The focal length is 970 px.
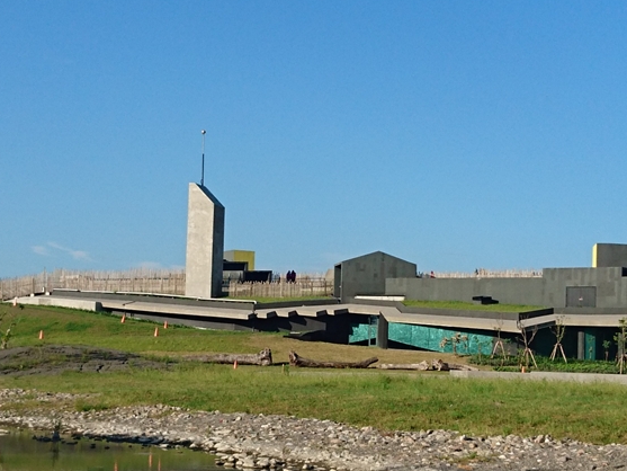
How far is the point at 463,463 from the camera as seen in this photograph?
80.6 ft

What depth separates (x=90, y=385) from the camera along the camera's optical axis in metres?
42.7

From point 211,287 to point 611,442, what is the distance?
48719mm

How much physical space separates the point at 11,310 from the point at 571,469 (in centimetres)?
5646

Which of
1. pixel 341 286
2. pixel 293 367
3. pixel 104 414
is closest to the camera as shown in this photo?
pixel 104 414

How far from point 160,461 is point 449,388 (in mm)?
13976

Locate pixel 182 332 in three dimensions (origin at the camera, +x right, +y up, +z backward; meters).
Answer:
(-8.42, -6.28, -62.10)

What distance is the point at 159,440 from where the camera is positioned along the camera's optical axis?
101ft

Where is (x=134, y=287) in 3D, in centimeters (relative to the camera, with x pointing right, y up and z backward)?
(-1417, -416, -7650)

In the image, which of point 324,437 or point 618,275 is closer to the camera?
point 324,437

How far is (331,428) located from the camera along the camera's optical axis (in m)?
30.0

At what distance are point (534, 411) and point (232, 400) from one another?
1170cm

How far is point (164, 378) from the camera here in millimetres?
43755

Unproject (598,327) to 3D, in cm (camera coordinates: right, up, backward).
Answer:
(1708, -550, -5751)

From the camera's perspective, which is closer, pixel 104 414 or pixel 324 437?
pixel 324 437

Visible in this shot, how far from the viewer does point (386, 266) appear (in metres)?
71.5

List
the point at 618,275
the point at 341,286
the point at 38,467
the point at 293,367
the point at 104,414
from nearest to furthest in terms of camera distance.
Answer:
the point at 38,467
the point at 104,414
the point at 293,367
the point at 618,275
the point at 341,286

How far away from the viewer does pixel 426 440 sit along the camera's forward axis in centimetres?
2748

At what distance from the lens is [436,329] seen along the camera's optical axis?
59.7m

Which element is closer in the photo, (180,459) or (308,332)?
(180,459)

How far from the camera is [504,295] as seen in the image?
209 feet

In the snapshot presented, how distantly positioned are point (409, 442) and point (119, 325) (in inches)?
1623

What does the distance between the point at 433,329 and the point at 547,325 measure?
23.4 feet
